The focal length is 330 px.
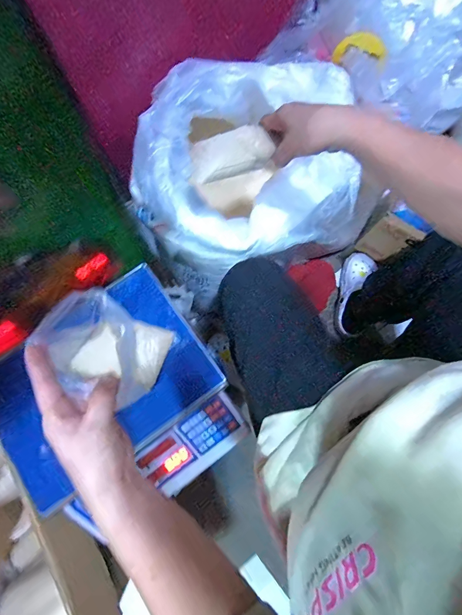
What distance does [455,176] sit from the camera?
1.005 ft

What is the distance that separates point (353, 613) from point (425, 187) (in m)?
0.348

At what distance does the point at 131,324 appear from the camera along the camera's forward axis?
462 millimetres

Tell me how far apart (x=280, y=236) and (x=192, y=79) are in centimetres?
27.7

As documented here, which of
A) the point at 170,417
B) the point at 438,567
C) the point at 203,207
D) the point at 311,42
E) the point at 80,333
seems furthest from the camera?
the point at 311,42

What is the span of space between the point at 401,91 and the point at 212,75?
350mm

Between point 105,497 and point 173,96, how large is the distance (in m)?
0.538

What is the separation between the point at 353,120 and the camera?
347 millimetres

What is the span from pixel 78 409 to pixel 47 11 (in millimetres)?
777

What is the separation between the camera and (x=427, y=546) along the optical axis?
19.1 centimetres

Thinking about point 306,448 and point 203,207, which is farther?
point 203,207

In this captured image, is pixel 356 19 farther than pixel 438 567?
Yes

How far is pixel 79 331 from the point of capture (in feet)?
1.274

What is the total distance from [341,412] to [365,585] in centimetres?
22.0

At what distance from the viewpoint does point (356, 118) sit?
0.344 m

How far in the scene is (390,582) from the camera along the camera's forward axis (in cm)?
18.4

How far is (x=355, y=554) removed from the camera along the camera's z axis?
0.653 ft

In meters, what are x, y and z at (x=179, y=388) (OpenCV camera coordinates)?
(-0.074, 0.117, 0.479)

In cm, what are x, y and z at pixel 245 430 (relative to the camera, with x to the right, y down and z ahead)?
(2.4, 20.2, 54.2)

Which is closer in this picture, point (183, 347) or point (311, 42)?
point (183, 347)

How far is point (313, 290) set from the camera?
97.6cm

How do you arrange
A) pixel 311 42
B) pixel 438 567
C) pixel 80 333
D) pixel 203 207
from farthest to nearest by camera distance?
pixel 311 42 → pixel 203 207 → pixel 80 333 → pixel 438 567

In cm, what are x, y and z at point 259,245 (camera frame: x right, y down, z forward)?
(4.8, -10.6, 55.8)
